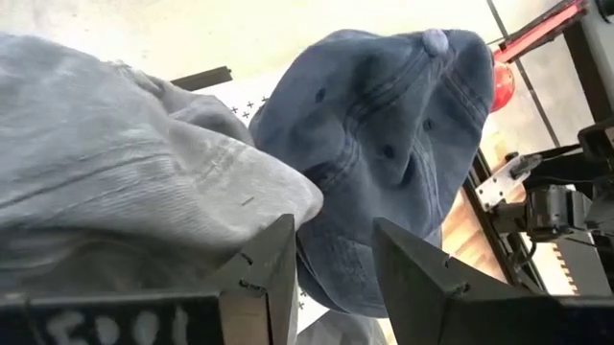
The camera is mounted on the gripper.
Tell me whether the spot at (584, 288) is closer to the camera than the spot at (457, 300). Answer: no
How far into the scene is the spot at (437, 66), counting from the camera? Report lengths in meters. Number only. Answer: 0.168
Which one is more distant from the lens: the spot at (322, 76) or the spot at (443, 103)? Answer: spot at (443, 103)
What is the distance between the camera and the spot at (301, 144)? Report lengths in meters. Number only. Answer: 0.184
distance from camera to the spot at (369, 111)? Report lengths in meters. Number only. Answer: 0.179
